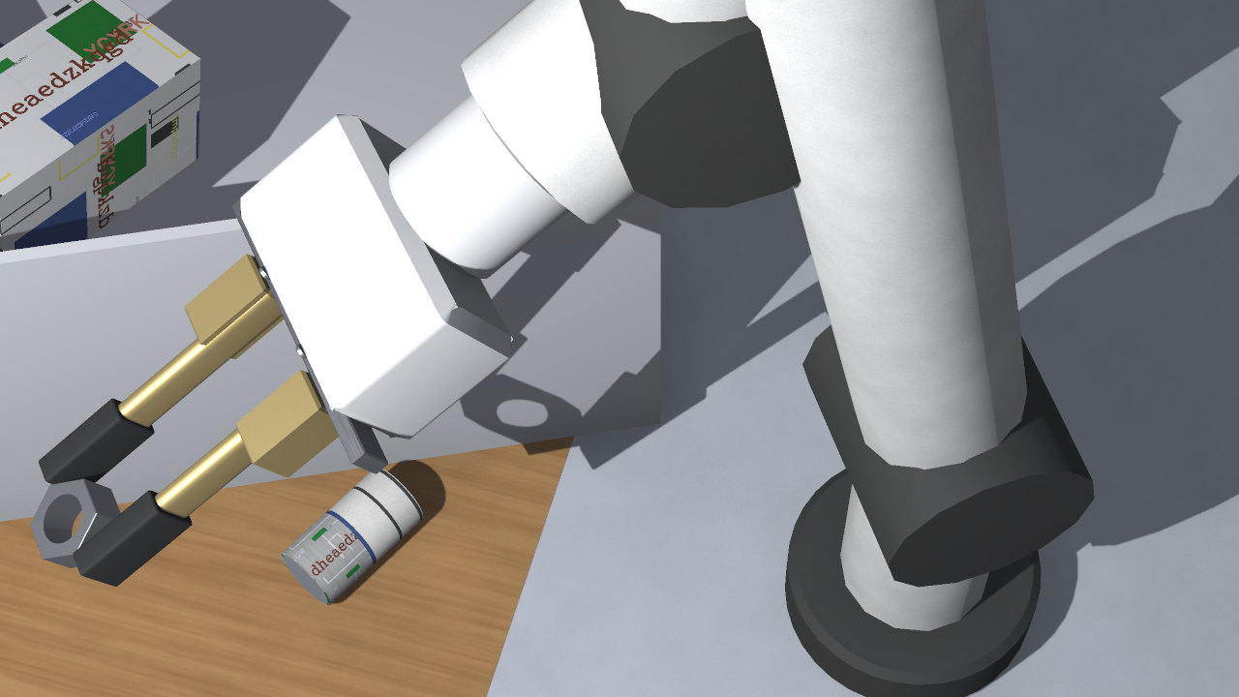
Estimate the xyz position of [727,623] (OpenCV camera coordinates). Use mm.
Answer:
(50, 128, 1059)

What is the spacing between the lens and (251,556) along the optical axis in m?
1.080

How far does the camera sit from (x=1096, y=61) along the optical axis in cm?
121.6

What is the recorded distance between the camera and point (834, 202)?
0.698 meters

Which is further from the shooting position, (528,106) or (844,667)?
(844,667)

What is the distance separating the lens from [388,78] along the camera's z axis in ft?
3.984

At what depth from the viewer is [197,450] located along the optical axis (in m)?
1.062

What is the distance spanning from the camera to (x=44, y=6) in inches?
48.91

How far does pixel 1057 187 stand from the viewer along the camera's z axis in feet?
3.861

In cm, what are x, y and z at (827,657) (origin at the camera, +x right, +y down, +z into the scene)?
(9.4, 14.0, 102.8)

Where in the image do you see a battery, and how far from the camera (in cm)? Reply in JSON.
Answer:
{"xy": [352, 535], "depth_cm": 105.0}

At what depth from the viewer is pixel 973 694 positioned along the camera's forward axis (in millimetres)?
1040

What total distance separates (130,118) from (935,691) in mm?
447

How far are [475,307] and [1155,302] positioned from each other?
54.4 centimetres

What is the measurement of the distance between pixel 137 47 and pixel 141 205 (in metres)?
0.142

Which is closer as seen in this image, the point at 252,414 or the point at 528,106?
the point at 528,106

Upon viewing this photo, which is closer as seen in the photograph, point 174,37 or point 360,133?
point 360,133
